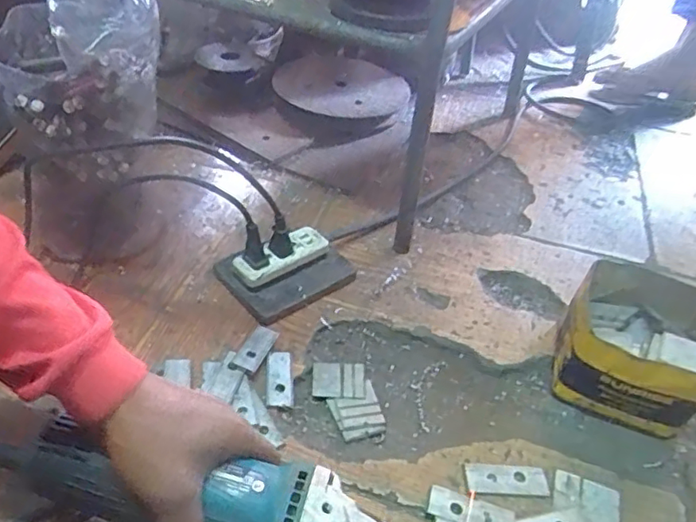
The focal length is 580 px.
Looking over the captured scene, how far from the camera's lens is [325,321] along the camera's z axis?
0.614 metres

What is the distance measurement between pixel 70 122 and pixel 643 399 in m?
0.579

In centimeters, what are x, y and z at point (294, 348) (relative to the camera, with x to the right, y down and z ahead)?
(-5.4, 8.8, 58.2)

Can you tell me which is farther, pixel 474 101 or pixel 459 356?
pixel 474 101

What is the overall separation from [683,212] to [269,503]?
741 mm

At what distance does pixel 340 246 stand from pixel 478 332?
0.608 ft

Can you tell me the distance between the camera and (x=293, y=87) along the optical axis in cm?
92.2

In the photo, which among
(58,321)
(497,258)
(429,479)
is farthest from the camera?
(497,258)

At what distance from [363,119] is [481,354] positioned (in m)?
0.424

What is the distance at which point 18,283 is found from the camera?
0.311 meters

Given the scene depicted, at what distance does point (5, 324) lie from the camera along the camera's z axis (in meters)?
0.304

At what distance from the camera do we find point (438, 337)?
619 mm

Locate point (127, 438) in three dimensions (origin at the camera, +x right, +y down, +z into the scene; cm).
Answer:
(-12.5, 10.1, 32.0)

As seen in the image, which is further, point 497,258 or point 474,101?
point 474,101

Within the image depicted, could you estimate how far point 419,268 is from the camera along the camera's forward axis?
695 mm

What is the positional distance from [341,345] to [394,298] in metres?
0.087

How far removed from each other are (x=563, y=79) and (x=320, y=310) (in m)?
0.830

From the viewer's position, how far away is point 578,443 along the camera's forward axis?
0.549m

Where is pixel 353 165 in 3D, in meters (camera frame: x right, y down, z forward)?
(0.007, -0.135, 0.835)

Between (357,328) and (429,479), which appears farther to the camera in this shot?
(357,328)

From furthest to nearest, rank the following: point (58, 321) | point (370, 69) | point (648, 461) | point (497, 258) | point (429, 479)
point (370, 69) → point (497, 258) → point (648, 461) → point (429, 479) → point (58, 321)

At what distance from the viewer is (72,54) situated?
48.3 cm

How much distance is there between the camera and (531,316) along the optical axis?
2.165 ft
